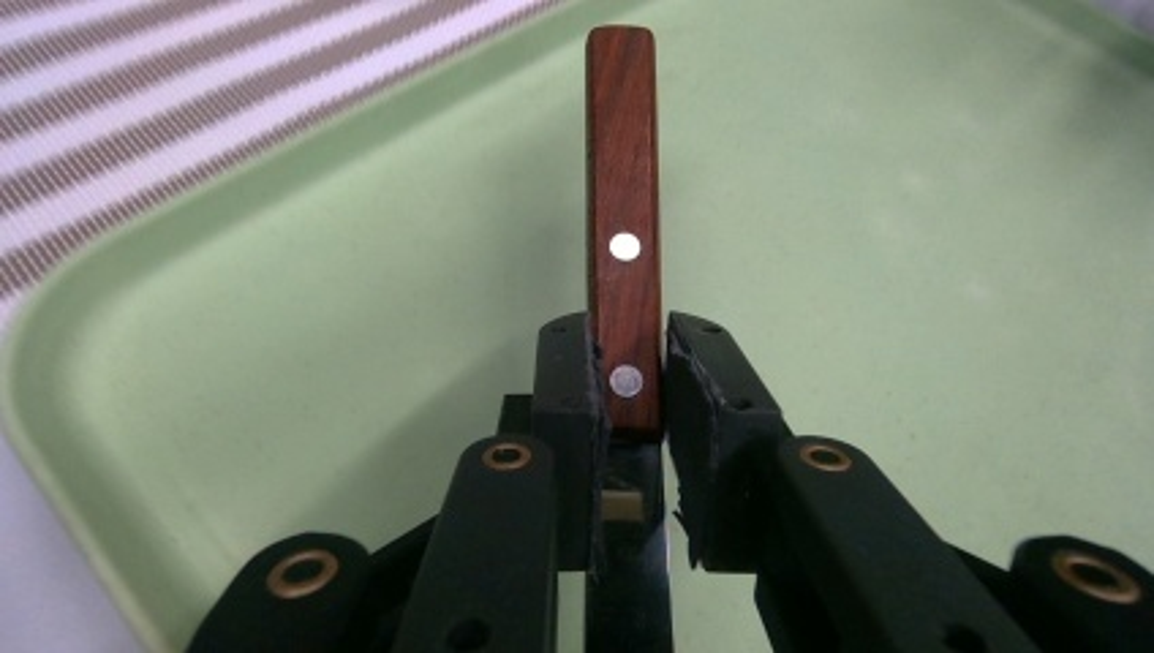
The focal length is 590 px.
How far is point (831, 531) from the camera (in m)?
0.058
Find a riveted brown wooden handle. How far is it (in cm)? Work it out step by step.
Pixel: (619, 55)
Opposite edges: (588, 234), (656, 233)
Apparent size = √((656 - 588)² + (234 - 233)²) = 68 px
True size ≈ 1.2 cm
Depth = focal length · true size / apparent size = 590 · 1.2 / 68 = 10.4 cm
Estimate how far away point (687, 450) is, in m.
0.084
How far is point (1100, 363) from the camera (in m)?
0.174
